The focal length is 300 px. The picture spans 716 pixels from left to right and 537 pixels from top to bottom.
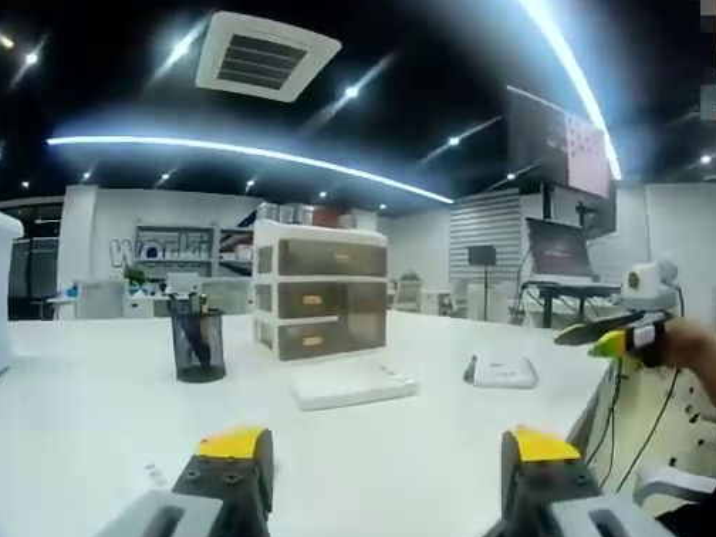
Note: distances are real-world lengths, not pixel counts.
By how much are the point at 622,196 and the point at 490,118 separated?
268.6cm

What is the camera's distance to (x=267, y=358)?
502 millimetres

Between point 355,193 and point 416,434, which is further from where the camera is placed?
point 355,193

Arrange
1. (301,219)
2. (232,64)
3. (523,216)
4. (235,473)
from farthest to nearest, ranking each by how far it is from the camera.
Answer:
(301,219) → (523,216) → (232,64) → (235,473)

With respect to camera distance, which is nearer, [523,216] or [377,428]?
[377,428]

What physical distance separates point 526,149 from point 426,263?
5.14 metres

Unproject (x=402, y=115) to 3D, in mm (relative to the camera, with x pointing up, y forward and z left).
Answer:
(1784, 3141, -477)

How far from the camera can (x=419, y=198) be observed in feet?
19.07

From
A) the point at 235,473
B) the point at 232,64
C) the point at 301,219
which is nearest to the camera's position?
the point at 235,473

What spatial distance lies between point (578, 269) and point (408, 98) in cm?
262.9

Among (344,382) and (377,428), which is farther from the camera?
(344,382)

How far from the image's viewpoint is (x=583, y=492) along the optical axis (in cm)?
4.6

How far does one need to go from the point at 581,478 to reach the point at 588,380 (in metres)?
0.39

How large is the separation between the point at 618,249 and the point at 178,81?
610.5 centimetres

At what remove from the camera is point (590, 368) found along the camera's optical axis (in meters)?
0.36

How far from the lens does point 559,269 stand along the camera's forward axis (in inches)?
35.78

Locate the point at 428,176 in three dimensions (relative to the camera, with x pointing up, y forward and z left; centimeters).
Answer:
(158.2, 487.0, -117.2)

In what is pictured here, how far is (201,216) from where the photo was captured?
16.141ft

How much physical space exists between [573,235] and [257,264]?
3.735 feet

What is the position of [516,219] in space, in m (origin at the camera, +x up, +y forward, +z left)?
(0.924, 4.797, -2.809)

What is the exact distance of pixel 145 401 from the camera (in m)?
0.27

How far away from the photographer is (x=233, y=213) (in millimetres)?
5318

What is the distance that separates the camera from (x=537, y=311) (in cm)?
210.4
